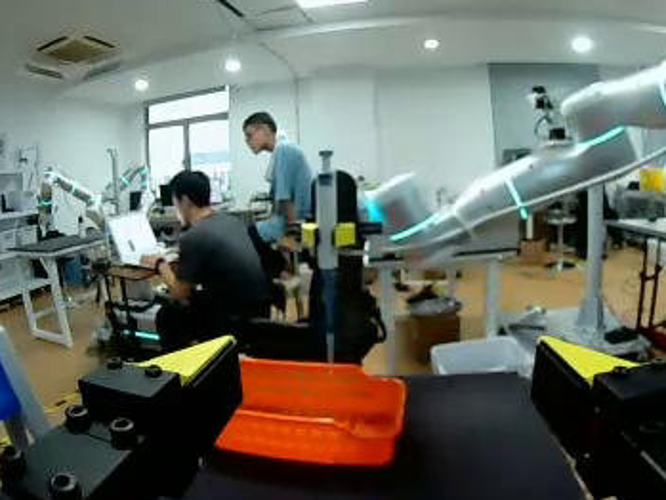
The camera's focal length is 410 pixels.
How far apart are the spot at pixel <84, 12> and the spot at pixel <458, 449> in real space, point to point?

About 3.66 m apart.

Depth reading at the spot at pixel <92, 98>?

Estimated at 4.91 m.

What is the Euclidean distance between the spot at pixel <44, 264> and the spot at pixel <565, 264>?

Around 6.06 m, point to point.

